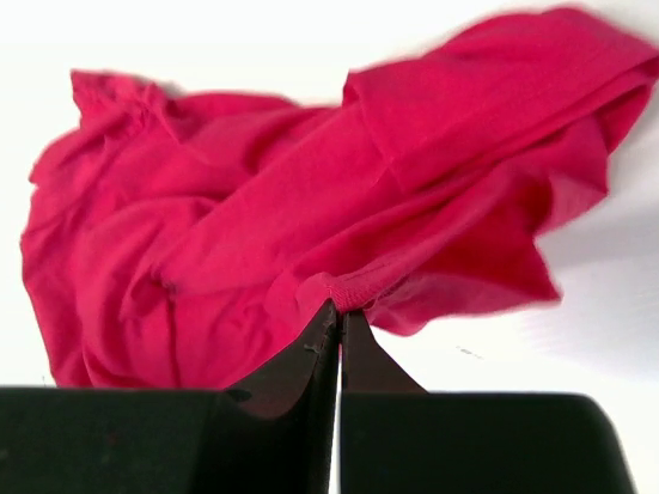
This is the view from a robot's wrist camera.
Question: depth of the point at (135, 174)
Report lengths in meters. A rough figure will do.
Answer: around 0.35 m

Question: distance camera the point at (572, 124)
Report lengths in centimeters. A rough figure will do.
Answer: around 21 cm

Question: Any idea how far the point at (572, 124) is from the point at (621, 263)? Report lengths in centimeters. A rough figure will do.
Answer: around 8 cm

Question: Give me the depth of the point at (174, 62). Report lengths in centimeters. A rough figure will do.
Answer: around 35 cm

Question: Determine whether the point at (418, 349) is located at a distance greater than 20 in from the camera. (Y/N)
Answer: N

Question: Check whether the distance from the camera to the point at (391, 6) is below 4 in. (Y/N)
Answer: N

